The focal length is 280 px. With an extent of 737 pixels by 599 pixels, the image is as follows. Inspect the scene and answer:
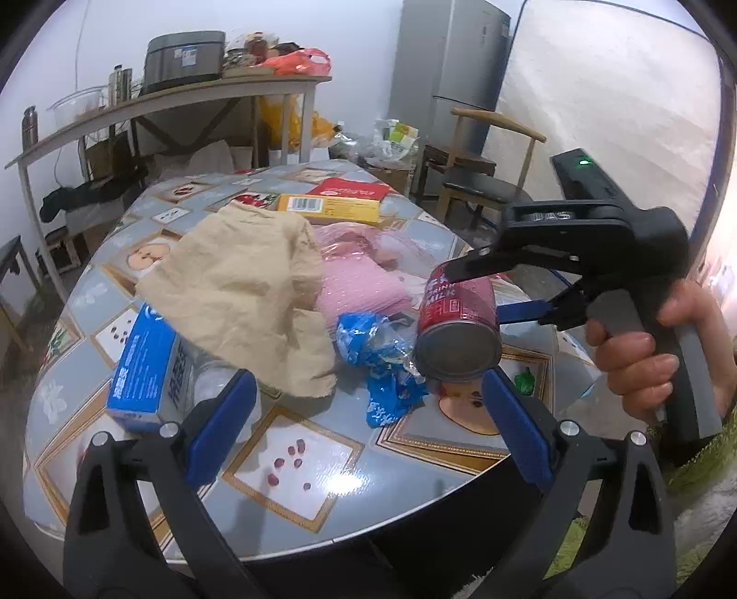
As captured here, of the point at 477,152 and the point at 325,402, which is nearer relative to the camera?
the point at 325,402

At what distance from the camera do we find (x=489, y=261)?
0.169m

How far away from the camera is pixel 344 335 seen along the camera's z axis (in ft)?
0.624

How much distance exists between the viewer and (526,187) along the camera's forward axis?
144.6 centimetres

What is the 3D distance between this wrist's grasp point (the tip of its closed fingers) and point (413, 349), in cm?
7.0

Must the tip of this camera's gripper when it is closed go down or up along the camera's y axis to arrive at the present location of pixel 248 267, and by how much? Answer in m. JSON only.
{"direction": "up", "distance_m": 0.052}

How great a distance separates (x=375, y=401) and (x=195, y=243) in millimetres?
164

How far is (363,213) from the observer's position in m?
0.307

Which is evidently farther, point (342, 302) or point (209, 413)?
point (342, 302)

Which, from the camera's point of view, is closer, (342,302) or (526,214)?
(526,214)

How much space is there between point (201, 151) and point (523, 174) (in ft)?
4.988

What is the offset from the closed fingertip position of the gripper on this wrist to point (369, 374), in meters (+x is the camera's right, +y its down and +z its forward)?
(0.000, 0.027, 0.078)

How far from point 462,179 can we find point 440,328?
1.018 m

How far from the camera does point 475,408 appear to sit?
19.4 centimetres

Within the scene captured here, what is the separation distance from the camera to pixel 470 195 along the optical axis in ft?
3.058

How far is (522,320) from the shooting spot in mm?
225

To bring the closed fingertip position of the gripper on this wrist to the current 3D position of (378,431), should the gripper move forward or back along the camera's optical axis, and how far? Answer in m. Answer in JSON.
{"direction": "forward", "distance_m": 0.044}

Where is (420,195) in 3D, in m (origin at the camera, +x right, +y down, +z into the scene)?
(0.310, -0.602, 1.641)

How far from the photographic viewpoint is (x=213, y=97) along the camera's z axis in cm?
56.1

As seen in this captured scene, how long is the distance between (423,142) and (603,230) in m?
1.779

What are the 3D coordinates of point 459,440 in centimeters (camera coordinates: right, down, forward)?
(6.2, 10.3, 17.2)

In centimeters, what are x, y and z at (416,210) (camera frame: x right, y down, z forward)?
(8.2, -14.7, 48.0)

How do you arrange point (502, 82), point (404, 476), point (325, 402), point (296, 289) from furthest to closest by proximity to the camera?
1. point (502, 82)
2. point (296, 289)
3. point (325, 402)
4. point (404, 476)

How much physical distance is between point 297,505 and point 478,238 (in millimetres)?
1636

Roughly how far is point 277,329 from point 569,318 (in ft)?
0.746

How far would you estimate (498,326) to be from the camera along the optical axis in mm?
183

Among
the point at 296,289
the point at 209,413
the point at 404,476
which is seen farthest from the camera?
the point at 296,289
